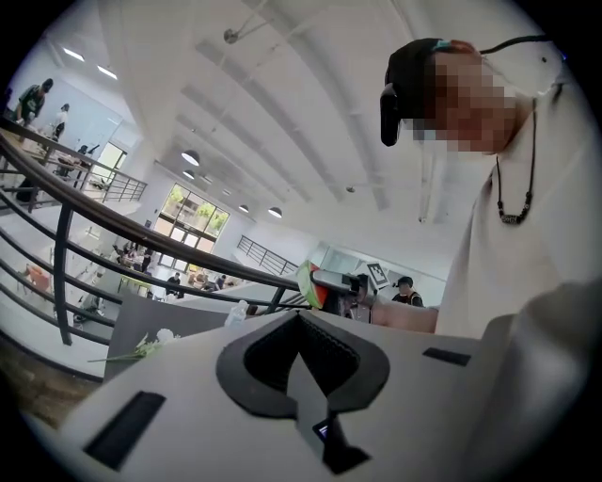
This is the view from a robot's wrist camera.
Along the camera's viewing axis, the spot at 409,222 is 336.6 cm out.
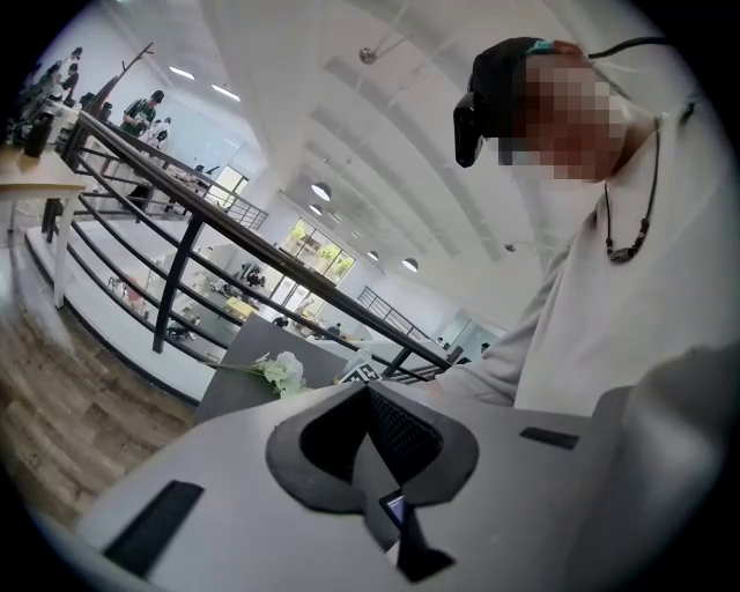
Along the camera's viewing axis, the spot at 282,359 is 49.1 cm out.
